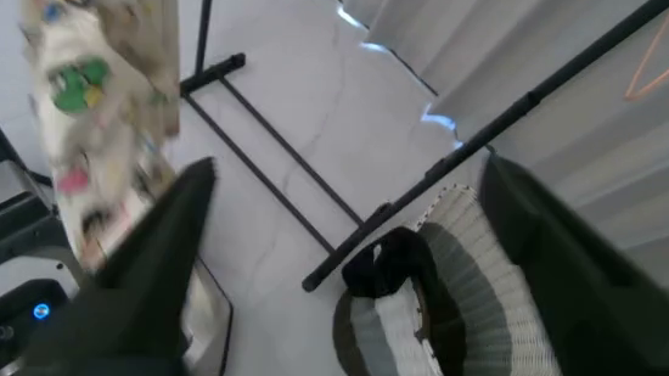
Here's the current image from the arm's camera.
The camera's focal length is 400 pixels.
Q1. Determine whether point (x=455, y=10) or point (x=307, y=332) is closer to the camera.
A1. point (x=307, y=332)

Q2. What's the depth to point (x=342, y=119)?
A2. approx. 1.45 m

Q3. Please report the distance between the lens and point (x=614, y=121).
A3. approx. 1.29 m

